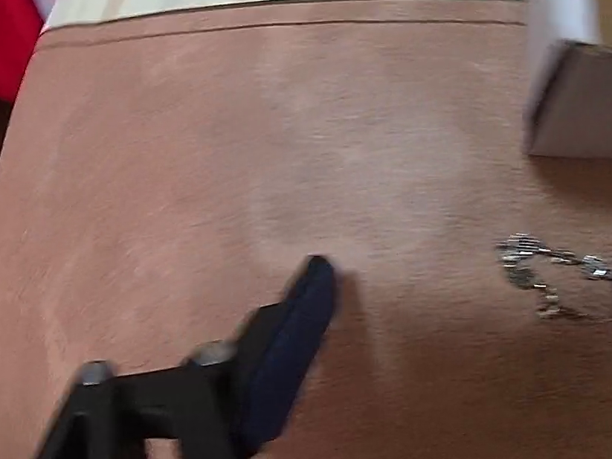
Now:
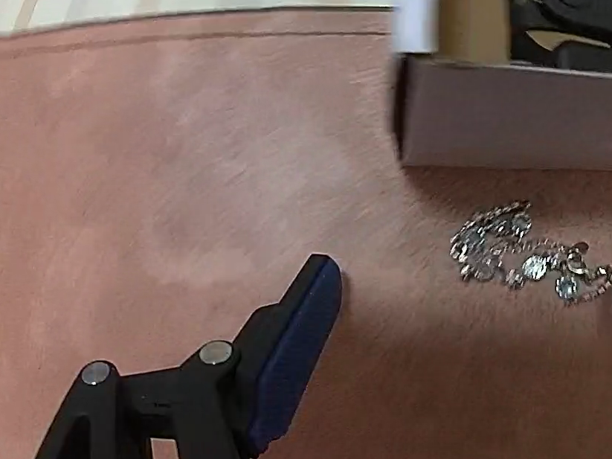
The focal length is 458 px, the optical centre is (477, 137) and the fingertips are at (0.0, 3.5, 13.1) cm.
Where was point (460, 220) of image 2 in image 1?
[583, 211]
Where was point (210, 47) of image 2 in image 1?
[322, 34]
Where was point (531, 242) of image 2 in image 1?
out of view
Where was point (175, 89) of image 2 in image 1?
[285, 77]
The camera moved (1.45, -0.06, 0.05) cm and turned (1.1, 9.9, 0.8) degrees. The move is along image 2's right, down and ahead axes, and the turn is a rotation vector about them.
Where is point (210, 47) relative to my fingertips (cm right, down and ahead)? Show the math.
Match in image 1: (322, 34)
Lens distortion: too large to triangulate
Depth by eye ~ 14.3 cm
Right of the camera ~ -9.7 cm
Down from the camera ~ -3.3 cm
From the fingertips = (right, down, depth) - fingertips = (-9.7, -3.3, 14.3) - (0.0, 3.5, 13.1) = (-9.7, -6.8, 1.2) cm
Would closing now pinch that exact spot? no
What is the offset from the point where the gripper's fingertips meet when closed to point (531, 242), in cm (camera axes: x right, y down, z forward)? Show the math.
Match in image 1: out of view, so can't triangulate
Depth by eye ~ 14.2 cm
Right of the camera = (x - centre x) * depth / focal length = (531 - 477) * 14.2 / 458 = 1.7 cm
Down from the camera = (y - centre y) * depth / focal length = (242 - 137) * 14.2 / 458 = 3.3 cm
From the fingertips = (right, down, depth) - fingertips = (1.7, 3.3, 14.2) - (0.0, 3.5, 13.1) = (1.7, -0.2, 1.1) cm
Would closing now pinch that exact spot? maybe
